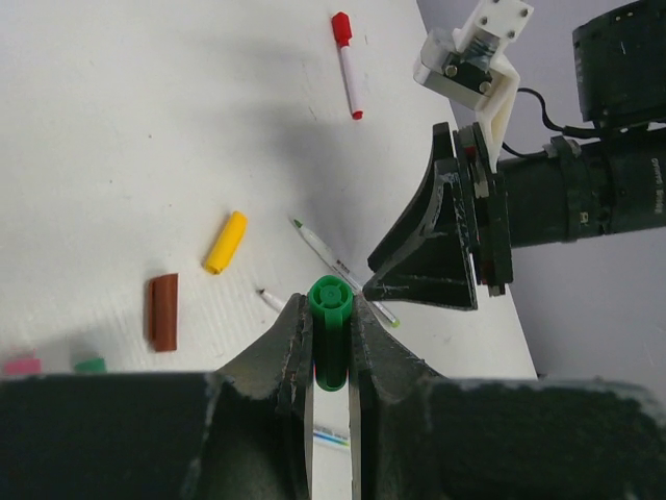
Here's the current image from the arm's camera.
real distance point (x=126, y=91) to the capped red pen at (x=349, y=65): 22.5 centimeters
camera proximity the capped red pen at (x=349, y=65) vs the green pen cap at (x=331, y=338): the green pen cap
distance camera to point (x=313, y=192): 32.6 centimeters
